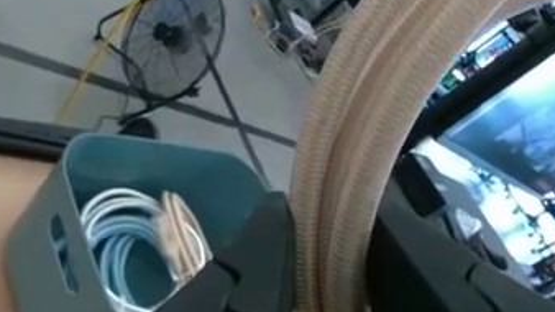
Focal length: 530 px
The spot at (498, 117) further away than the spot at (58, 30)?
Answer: No.
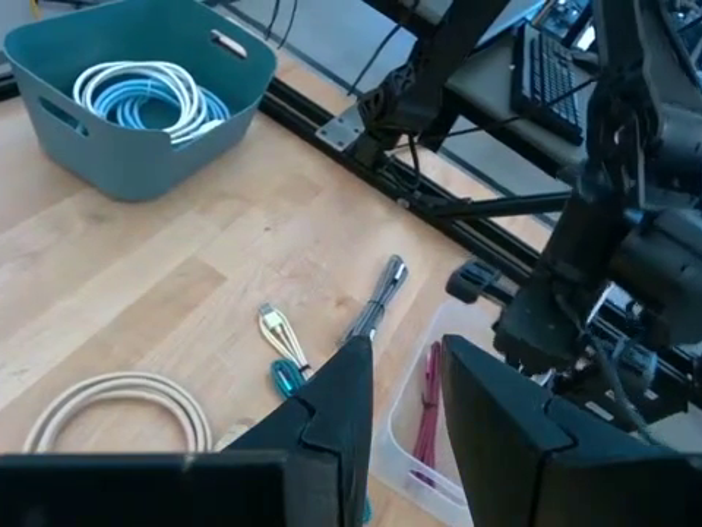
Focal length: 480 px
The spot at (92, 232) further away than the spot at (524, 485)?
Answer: Yes.
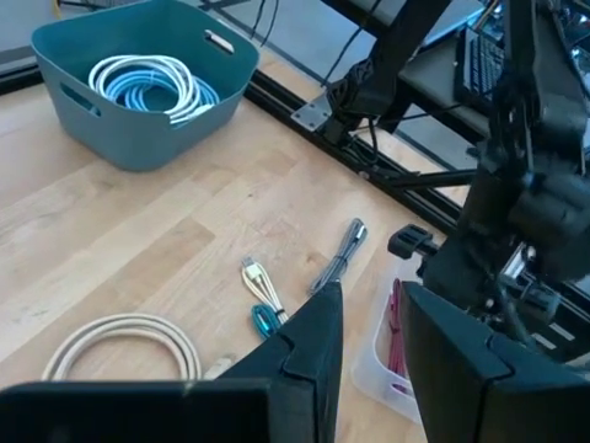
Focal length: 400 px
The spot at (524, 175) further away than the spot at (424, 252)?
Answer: No.
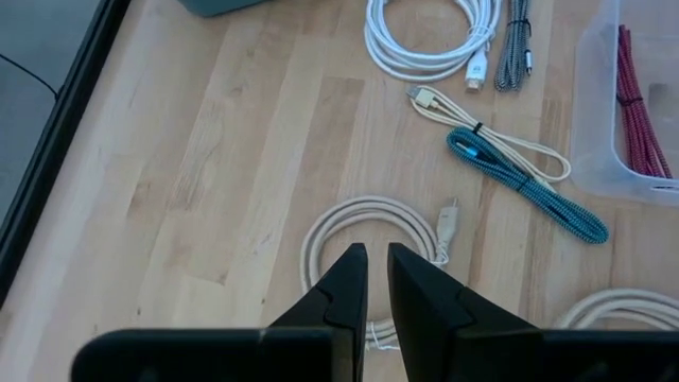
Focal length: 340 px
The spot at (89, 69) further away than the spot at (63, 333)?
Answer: Yes.
